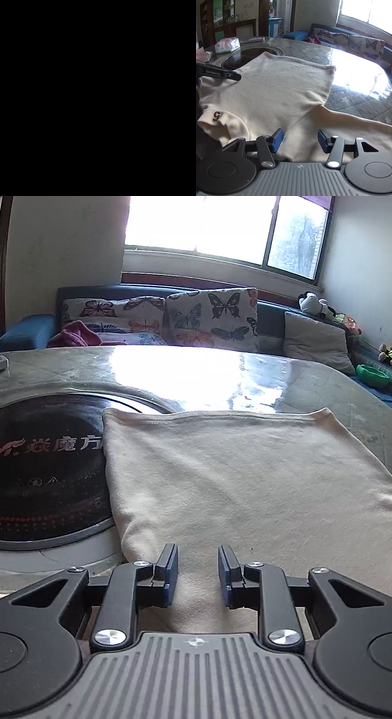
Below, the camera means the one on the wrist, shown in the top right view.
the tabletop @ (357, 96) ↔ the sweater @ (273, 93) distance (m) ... 0.21
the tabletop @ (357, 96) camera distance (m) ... 0.26
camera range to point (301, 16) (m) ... 1.67
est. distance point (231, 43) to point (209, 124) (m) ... 0.45
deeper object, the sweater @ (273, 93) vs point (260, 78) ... point (260, 78)
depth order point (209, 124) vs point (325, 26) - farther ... point (325, 26)
